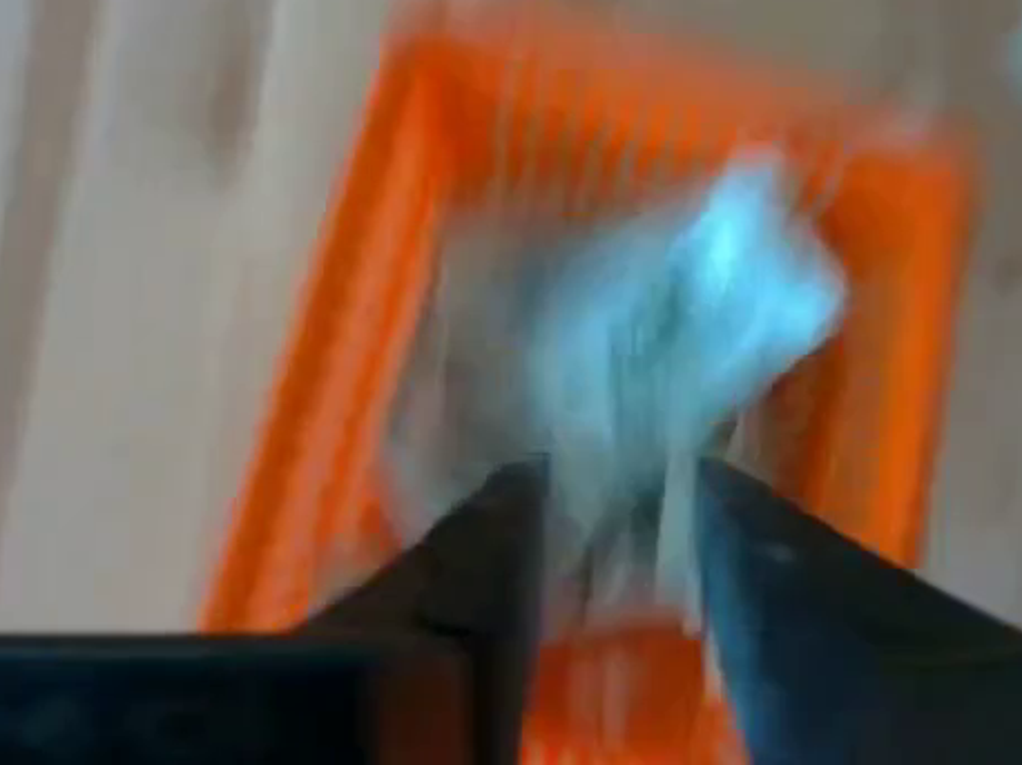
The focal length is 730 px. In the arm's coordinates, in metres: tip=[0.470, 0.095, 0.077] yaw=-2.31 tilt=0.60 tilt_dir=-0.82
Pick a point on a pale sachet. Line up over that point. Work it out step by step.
Pale sachet: pixel (614, 518)
Spot straight below the gripper: (597, 514)
Offset right in the image ≈ 0.003 m
Offset up in the image ≈ -0.001 m
Image right, in the arm's axes = (cos(yaw), sin(yaw)) = (cos(-2.31), sin(-2.31)) = (-0.674, -0.739)
Image up, in the arm's axes = (-sin(yaw), cos(yaw)) = (0.739, -0.674)
Move = offset right × image right + offset up × image up = 0.003 × (-0.674, -0.739) + (-0.001) × (0.739, -0.674) = (-0.003, -0.002) m
Target = tip + move = (0.470, 0.095) + (-0.003, -0.002) = (0.467, 0.093) m
Length of the move = √((-0.003)² + (-0.002)²) = 0.004 m
Lined up before the move (within 0.02 m)? 0.004 < 0.02, so yes
